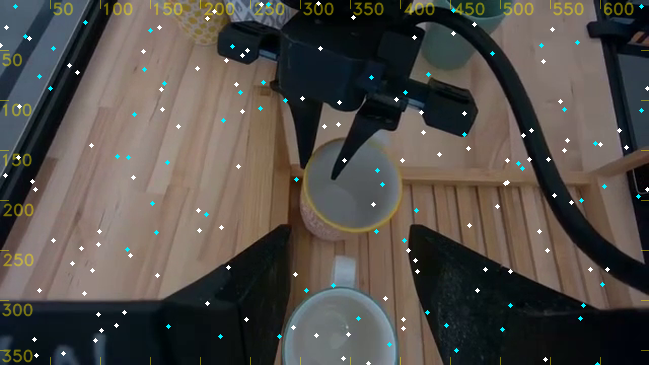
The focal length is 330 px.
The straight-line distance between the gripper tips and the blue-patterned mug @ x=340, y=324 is 7 in.
